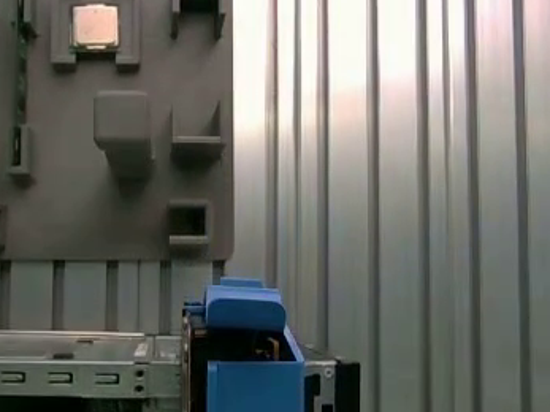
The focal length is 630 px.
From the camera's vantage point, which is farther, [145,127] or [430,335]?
[430,335]

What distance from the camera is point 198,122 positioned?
1.548 feet

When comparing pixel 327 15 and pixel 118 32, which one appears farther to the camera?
pixel 327 15

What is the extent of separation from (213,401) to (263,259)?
352 millimetres

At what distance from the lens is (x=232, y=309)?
0.443 ft

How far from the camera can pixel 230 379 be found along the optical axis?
0.124 m

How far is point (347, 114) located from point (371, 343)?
0.176 meters

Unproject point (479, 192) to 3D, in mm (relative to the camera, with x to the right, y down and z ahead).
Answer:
(157, -10, 511)

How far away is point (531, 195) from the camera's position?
518 mm

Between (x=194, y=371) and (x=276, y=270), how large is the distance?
34.3cm

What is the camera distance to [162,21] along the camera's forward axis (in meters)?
0.476

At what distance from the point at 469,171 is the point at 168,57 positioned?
24.9cm

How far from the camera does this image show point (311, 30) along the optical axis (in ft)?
1.662

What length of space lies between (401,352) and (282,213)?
0.139m

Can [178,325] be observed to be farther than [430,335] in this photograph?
No

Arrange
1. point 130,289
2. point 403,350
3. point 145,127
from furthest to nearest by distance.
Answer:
1. point 403,350
2. point 130,289
3. point 145,127

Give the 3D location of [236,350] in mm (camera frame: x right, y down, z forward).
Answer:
(-8, 32, 136)

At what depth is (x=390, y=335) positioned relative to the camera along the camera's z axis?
484 mm

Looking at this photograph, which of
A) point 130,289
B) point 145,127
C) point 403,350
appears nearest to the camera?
point 145,127

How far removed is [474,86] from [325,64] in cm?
12.0

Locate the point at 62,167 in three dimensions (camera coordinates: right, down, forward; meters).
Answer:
(-0.156, -0.029, 0.451)

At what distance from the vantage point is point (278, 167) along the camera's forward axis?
48.7 centimetres

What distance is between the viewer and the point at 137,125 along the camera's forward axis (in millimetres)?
327
